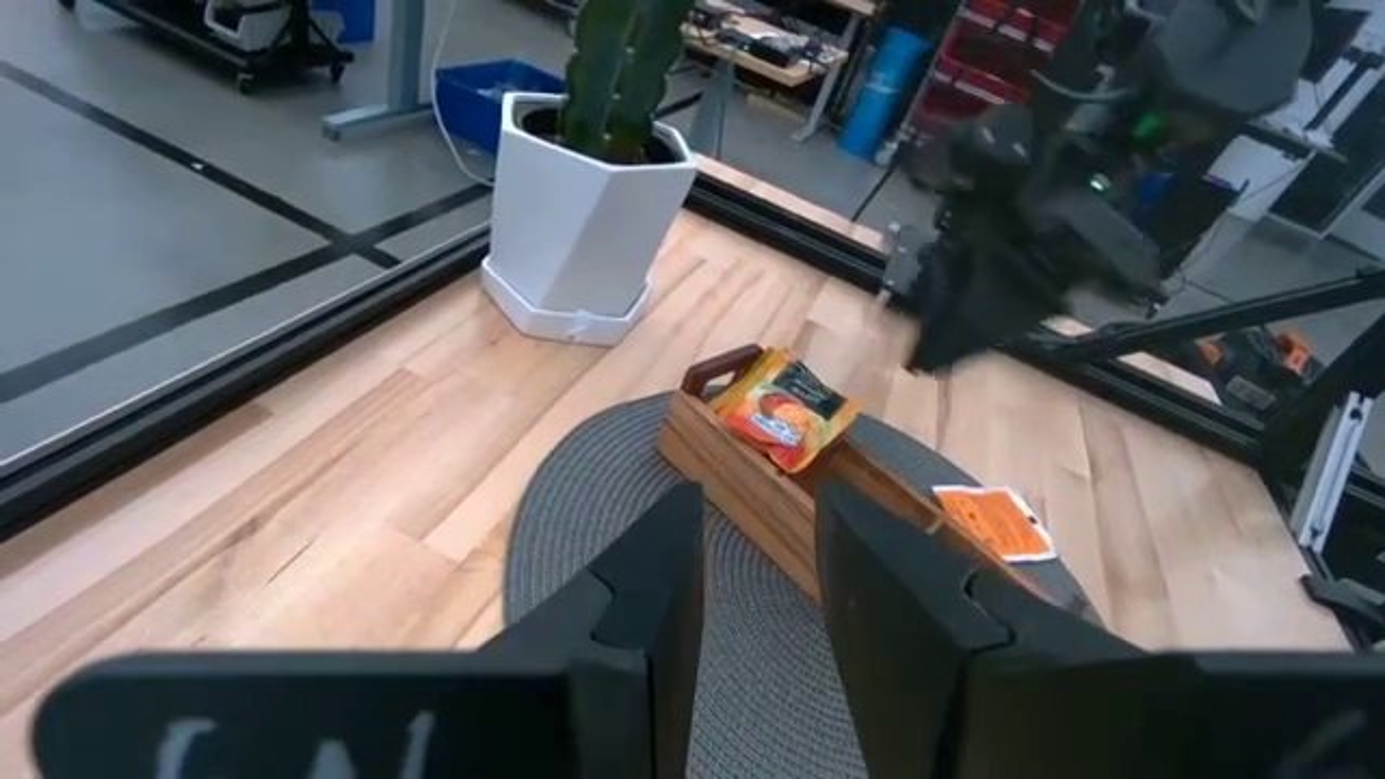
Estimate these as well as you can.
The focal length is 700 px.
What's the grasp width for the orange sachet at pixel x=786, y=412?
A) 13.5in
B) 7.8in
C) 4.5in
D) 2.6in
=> D) 2.6in
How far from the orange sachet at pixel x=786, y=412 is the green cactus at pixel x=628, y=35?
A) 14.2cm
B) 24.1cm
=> B) 24.1cm
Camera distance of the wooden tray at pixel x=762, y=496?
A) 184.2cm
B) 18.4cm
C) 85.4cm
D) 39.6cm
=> D) 39.6cm
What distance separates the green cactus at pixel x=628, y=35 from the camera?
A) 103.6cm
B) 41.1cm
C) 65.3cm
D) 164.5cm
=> B) 41.1cm
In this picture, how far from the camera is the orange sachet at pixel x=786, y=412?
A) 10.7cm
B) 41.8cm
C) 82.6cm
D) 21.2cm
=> B) 41.8cm
